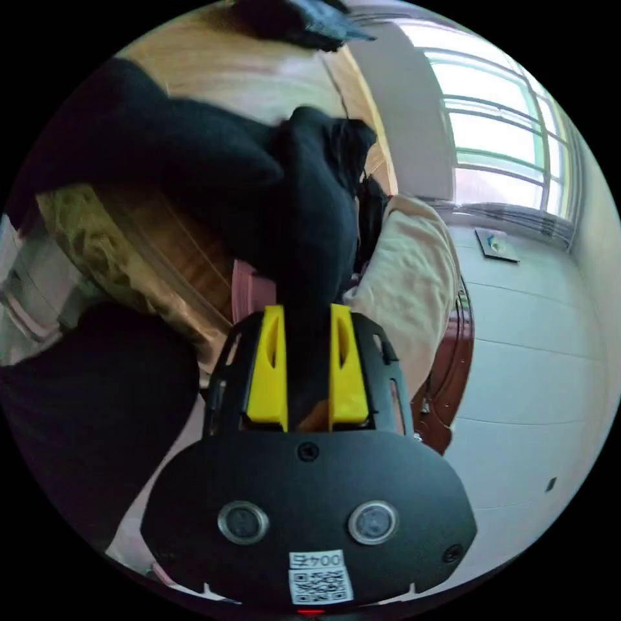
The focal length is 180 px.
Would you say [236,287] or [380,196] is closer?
[236,287]

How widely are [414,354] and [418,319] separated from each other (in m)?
0.07

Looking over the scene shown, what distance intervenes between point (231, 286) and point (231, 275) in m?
0.01

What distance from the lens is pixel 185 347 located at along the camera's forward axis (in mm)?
175

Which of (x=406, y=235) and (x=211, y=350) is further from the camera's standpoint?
(x=406, y=235)

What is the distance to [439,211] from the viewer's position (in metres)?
1.49

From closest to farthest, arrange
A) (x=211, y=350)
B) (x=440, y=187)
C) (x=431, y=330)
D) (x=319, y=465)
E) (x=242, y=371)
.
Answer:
(x=319, y=465)
(x=242, y=371)
(x=211, y=350)
(x=431, y=330)
(x=440, y=187)

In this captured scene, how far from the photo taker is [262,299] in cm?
19.8

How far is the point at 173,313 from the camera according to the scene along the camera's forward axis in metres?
0.15

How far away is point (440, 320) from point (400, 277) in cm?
13.6

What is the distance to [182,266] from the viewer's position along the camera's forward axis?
13.8 cm

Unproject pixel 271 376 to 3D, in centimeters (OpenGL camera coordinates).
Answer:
(-1.7, -2.5, -7.4)

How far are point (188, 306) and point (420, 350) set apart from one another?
369 mm

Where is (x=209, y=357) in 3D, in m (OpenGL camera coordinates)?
(-0.131, -0.052, -0.207)

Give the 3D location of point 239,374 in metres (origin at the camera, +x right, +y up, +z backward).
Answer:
(-0.032, -0.025, -0.073)

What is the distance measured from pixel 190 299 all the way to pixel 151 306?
0.04 metres

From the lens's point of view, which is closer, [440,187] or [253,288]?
[253,288]

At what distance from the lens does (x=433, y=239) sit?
358 millimetres

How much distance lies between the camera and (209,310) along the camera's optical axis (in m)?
0.17

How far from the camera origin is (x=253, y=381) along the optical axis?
7.1 centimetres

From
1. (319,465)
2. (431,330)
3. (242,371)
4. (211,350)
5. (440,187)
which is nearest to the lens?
(319,465)

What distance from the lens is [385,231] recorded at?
37.6 centimetres
